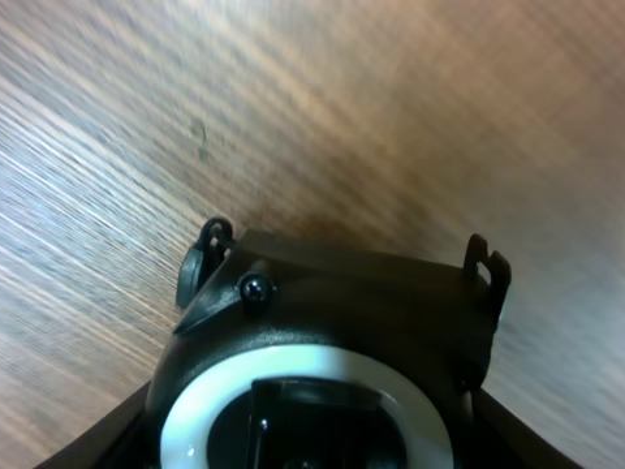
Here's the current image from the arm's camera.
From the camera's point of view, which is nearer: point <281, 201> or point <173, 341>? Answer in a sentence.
It's point <173, 341>.
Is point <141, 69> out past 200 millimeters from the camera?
No
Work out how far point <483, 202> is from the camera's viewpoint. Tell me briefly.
Estimated at 102 millimeters.
